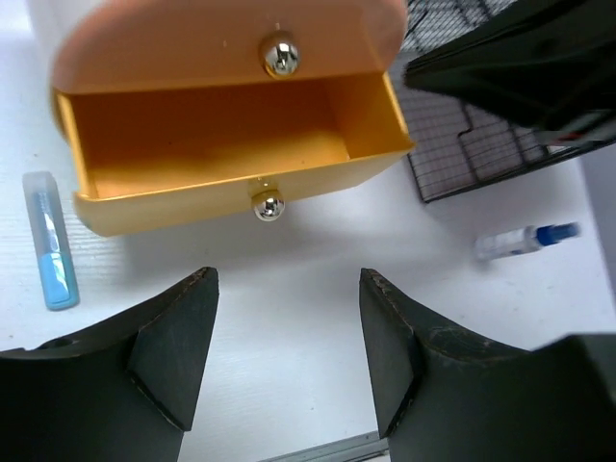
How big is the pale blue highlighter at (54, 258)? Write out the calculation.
Actual size ≈ 12.4 cm
Opposite edges: (38, 172), (64, 308)
Apparent size = sqrt((64 - 38)^2 + (308 - 172)^2) = 138 px
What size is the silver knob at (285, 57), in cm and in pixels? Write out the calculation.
Actual size ≈ 2.0 cm
Opposite edges: (266, 71), (297, 50)
Apparent size = sqrt((297 - 266)^2 + (71 - 50)^2) = 37 px
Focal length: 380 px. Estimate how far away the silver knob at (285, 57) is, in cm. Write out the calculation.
Distance from the camera = focal length * actual size / apparent size = 380 * 2.0 / 37 = 20.5 cm
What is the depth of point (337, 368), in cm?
40.4
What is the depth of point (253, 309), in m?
0.382
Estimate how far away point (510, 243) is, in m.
0.462
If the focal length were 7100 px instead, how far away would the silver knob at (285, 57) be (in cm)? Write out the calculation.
Distance from the camera = focal length * actual size / apparent size = 7100 * 2.0 / 37 = 383.8 cm
